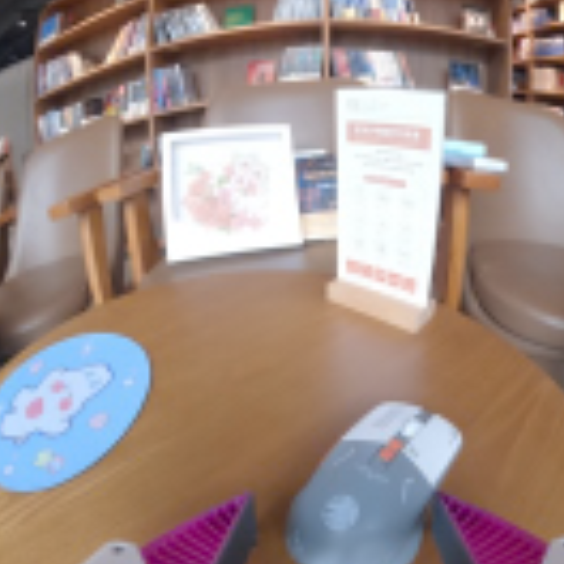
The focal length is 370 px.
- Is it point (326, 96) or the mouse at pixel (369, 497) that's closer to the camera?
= mouse at pixel (369, 497)
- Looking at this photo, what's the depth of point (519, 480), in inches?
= 6.8
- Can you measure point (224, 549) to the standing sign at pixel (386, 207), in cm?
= 29.4
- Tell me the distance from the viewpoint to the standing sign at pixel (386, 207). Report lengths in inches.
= 12.6
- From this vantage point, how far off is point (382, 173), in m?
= 0.311
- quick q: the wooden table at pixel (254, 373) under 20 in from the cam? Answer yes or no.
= Yes.
